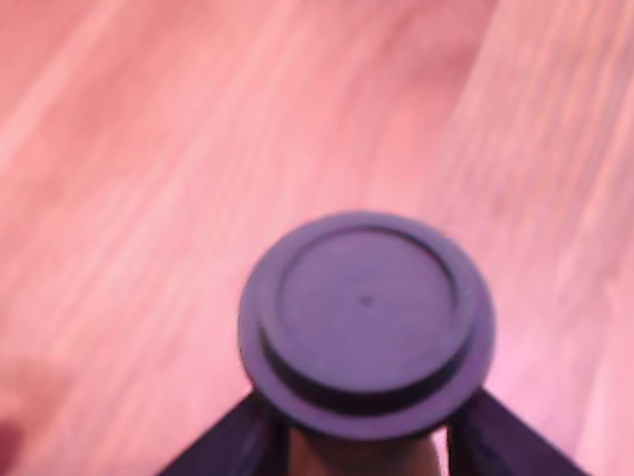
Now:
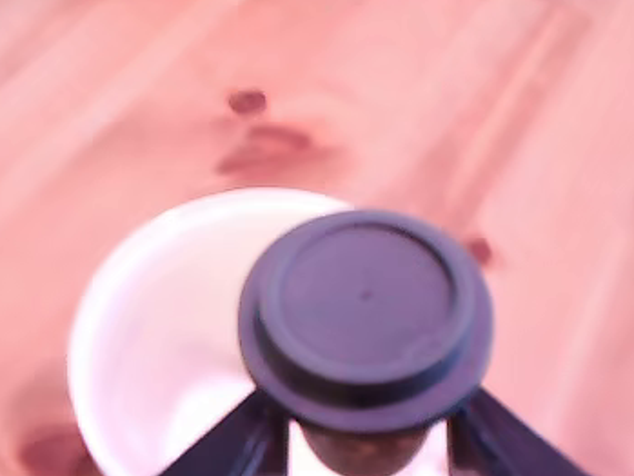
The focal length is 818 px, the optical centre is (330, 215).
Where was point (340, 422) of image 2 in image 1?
moved
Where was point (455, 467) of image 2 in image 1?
on the gripper
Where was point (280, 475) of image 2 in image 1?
on the gripper
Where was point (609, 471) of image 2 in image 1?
out of view
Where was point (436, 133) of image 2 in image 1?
out of view
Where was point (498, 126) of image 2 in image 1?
out of view
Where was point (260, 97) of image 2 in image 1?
out of view
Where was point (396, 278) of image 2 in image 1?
moved
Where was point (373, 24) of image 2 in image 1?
out of view
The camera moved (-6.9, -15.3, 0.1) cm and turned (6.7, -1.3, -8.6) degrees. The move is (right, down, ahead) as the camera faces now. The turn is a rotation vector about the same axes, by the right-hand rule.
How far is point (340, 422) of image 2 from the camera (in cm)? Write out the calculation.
Match in image 1: it moved, so can't triangulate
Estimated depth ~ 9.6 cm
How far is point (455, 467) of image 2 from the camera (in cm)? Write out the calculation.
Match in image 1: it moves with the camera, so can't triangulate
Estimated depth ~ 11.2 cm
